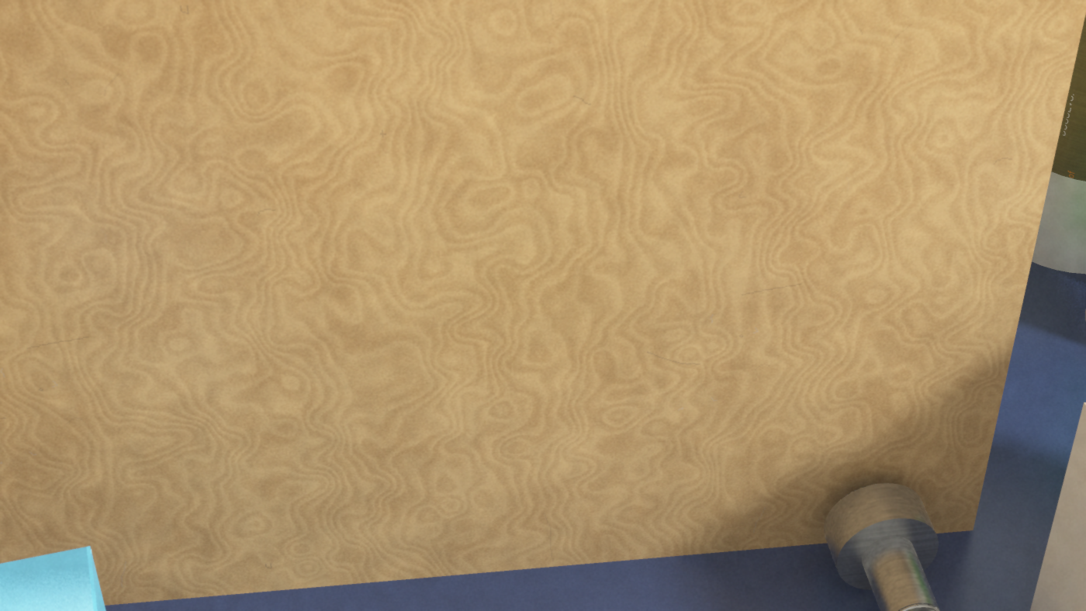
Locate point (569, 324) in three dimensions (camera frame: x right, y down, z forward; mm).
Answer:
(7, 5, 482)

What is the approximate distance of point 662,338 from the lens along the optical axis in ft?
1.603

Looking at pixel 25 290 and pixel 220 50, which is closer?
pixel 220 50

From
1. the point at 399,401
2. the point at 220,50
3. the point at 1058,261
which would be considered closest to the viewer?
the point at 220,50

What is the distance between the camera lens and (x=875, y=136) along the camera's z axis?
17.83 inches

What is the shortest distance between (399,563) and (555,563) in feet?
0.152

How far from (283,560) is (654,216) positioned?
0.157 meters

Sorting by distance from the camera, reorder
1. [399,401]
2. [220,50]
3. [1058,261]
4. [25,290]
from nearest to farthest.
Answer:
[220,50], [25,290], [399,401], [1058,261]

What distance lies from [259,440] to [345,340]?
4.3cm

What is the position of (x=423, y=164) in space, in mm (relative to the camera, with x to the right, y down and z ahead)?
(-29, -34, 443)

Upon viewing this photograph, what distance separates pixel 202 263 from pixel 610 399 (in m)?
0.120

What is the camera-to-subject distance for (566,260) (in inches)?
18.41

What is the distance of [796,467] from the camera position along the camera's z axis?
1.729ft

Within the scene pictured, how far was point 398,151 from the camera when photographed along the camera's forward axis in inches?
17.32

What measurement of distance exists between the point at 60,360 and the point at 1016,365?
31.7 cm

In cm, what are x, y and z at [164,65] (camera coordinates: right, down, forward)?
(-8.7, -5.5, 41.7)

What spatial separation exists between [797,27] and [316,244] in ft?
0.427

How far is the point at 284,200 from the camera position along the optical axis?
44.6 centimetres

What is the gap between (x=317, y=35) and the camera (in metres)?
0.417

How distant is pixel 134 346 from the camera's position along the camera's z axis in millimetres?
470

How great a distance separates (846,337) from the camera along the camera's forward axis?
19.53 inches

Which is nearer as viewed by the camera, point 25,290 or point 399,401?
point 25,290
